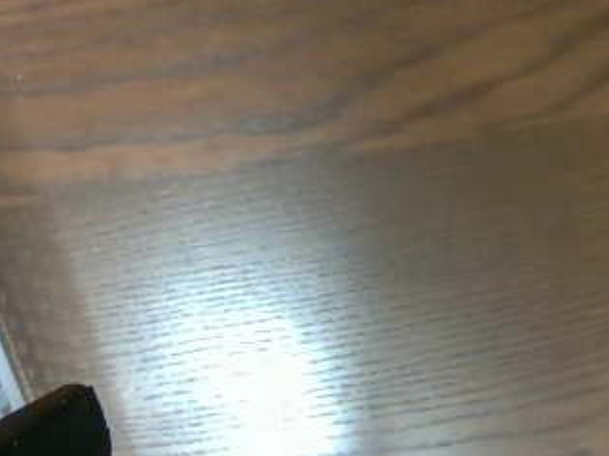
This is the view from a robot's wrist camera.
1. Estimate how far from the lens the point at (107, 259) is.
31.3 cm.
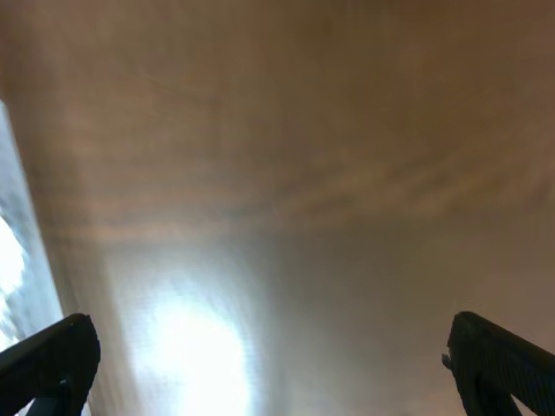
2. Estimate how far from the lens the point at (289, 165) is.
29.2 cm.
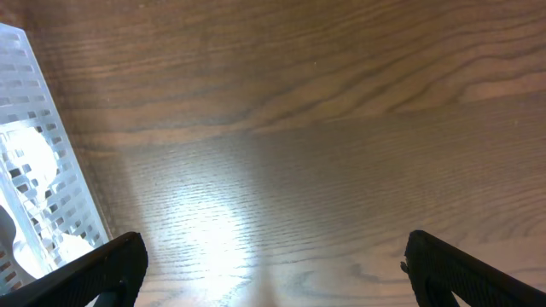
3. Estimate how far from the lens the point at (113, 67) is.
26.6 cm.
